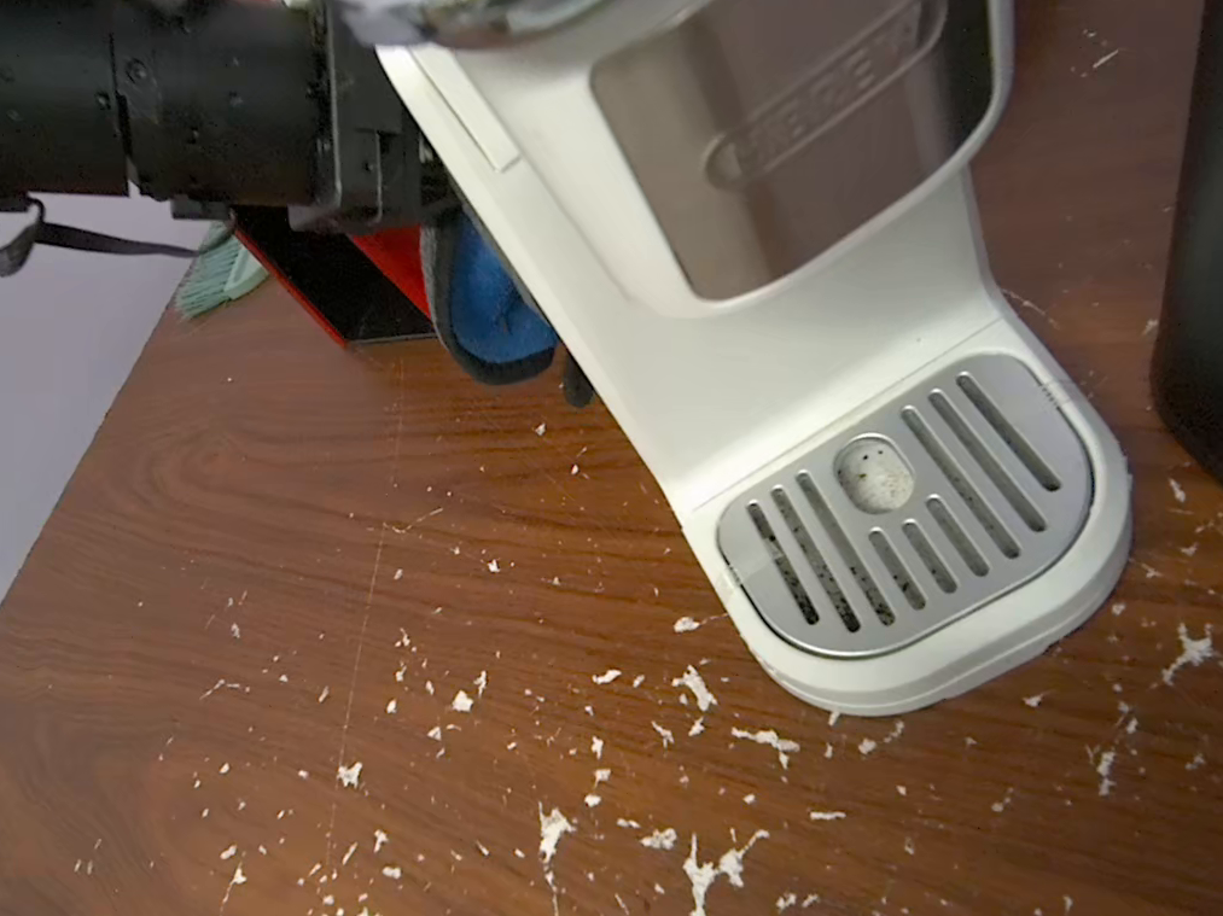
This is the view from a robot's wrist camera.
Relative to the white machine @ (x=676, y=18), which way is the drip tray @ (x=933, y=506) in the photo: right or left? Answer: right
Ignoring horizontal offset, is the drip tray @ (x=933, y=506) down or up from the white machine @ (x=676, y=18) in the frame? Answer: down
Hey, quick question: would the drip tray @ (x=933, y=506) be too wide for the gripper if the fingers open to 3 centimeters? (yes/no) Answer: yes
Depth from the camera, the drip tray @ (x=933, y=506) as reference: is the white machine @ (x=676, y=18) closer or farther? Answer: closer
